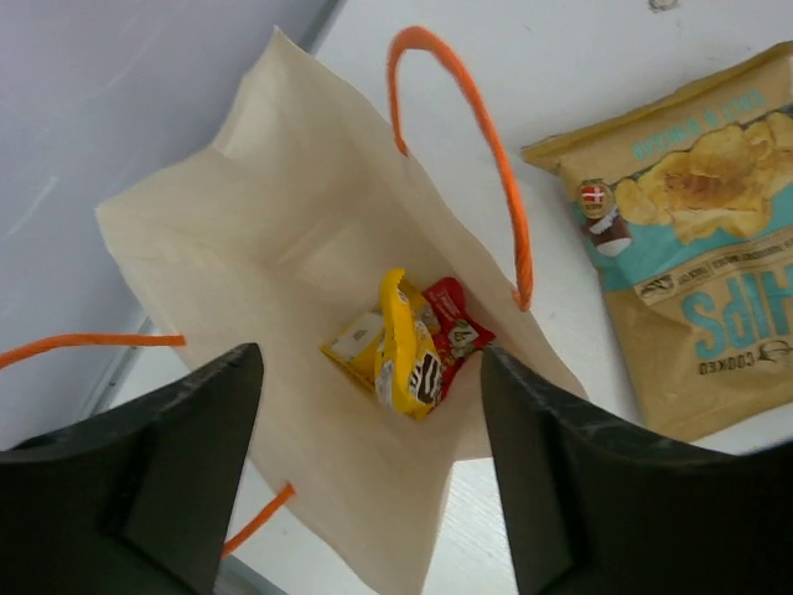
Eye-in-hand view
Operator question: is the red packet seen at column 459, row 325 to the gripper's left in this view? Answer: no
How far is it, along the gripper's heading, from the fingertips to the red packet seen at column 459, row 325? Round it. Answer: Around 16 cm to go.
